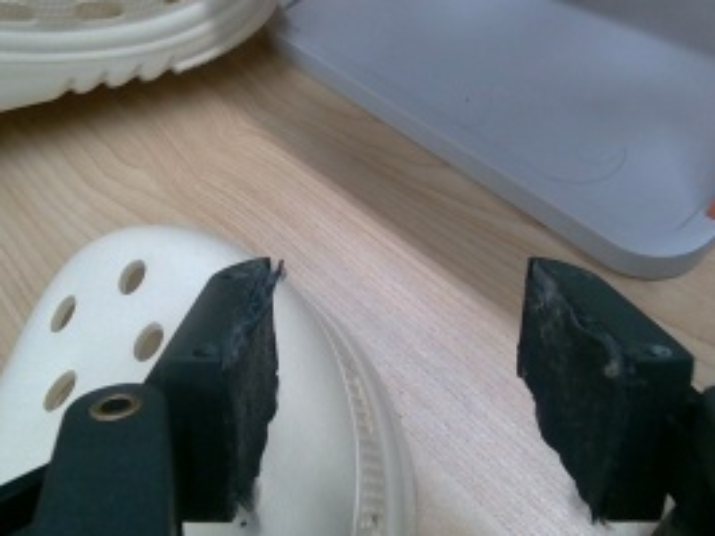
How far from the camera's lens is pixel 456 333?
0.20 m

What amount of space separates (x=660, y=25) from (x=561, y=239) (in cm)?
12.2

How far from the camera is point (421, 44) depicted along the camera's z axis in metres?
0.28

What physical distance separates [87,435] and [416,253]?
0.538 feet

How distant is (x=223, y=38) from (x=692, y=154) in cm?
19.9

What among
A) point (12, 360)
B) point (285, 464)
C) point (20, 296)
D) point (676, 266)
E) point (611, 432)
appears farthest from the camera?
point (20, 296)

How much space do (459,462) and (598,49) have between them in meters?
0.19

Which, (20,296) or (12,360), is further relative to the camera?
(20,296)

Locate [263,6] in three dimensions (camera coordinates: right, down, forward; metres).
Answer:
(-0.044, -0.122, 0.272)

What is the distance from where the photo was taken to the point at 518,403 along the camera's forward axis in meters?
0.18

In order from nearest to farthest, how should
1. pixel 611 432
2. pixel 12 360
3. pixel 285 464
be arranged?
pixel 611 432 < pixel 285 464 < pixel 12 360

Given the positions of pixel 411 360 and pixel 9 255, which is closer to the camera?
pixel 411 360

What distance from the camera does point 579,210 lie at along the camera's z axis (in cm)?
20.5

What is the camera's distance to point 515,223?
0.22 m

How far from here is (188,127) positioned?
0.28 m

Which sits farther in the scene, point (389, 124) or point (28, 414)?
point (389, 124)

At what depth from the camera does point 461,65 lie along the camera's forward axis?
0.26 m

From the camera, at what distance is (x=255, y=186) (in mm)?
249

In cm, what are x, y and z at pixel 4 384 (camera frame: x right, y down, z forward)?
(-8.3, 2.7, 13.5)

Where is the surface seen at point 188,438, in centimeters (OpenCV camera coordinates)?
(-2.1, 2.1, 7.2)

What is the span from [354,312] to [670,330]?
10.2 centimetres

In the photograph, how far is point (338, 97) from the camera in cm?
27.5

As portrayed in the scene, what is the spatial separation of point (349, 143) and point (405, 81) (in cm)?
3.8
